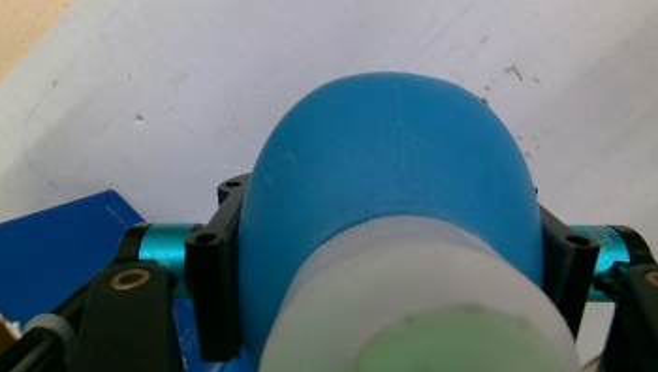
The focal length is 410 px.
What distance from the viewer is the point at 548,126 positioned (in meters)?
0.314

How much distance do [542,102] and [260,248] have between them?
0.301 meters

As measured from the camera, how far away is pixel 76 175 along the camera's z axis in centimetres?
33.1

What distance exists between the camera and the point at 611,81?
307mm

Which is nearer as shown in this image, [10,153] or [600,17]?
[600,17]

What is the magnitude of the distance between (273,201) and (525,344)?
51 mm

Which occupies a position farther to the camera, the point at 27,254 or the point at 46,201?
the point at 46,201

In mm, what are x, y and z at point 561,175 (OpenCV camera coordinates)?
(185, -8, 321)

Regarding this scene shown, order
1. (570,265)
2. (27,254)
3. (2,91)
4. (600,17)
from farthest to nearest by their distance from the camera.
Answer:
1. (2,91)
2. (600,17)
3. (27,254)
4. (570,265)

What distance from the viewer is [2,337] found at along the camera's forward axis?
28.1 centimetres

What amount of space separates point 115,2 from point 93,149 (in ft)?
0.370

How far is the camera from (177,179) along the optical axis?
329 millimetres

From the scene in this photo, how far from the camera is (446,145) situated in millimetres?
82

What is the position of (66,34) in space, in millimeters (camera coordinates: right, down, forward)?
(-198, -114, 312)

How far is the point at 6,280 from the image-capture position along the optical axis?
0.198 meters

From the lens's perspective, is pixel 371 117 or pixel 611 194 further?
pixel 611 194

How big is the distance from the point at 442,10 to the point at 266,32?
0.434 feet

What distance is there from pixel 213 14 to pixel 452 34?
0.179 metres

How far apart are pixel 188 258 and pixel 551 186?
31.8 centimetres

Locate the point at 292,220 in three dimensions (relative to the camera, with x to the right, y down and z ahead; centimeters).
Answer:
(-0.7, 0.7, 7.8)

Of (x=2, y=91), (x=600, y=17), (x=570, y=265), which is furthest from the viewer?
(x=2, y=91)

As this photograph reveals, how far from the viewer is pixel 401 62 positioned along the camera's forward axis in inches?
12.16

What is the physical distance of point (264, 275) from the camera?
8.0 cm
